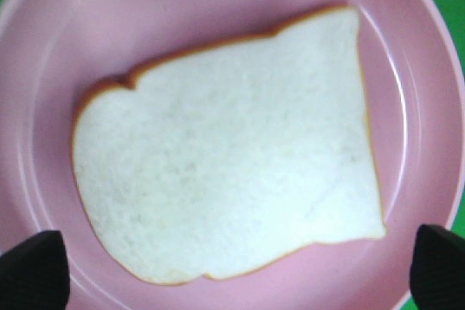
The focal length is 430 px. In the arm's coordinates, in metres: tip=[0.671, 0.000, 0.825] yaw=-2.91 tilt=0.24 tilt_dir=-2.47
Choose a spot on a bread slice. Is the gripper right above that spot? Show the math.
Bread slice: at (227, 164)
Where the gripper would land: (203, 177)
Error right in the image ~ 0.011 m
Error up in the image ~ 0.006 m
Image right, in the arm's axes = (cos(yaw), sin(yaw)) = (cos(-2.91), sin(-2.91)) = (-0.973, -0.230)
Image up, in the arm's axes = (-sin(yaw), cos(yaw)) = (0.230, -0.973)
Move = error right * image right + error up * image up = 0.011 * (-0.973, -0.230) + 0.006 * (0.230, -0.973) = (-0.009, -0.008) m
Goal = tip + move = (0.671, 0.000) + (-0.009, -0.008) = (0.662, -0.008) m
Distance to move = sqrt((-0.009)**2 + (-0.008)**2) = 0.012 m
Lined up (within 0.02 m)? 0.012 < 0.02, so yes
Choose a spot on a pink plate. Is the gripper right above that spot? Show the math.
Pink plate: at (79, 21)
Where the gripper would land: (203, 177)
Error right in the image ~ -0.047 m
Error up in the image ~ 0.063 m
Image right, in the arm's axes = (cos(yaw), sin(yaw)) = (cos(-2.91), sin(-2.91)) = (-0.973, -0.230)
Image up, in the arm's axes = (-sin(yaw), cos(yaw)) = (0.230, -0.973)
Move = error right * image right + error up * image up = -0.047 * (-0.973, -0.230) + 0.063 * (0.230, -0.973) = (0.060, -0.050) m
Goal = tip + move = (0.671, 0.000) + (0.060, -0.050) = (0.731, -0.050) m
Distance to move = sqrt(0.060**2 + (-0.050)**2) = 0.078 m
Lined up (within 0.02 m)? 0.078 >= 0.02, so no
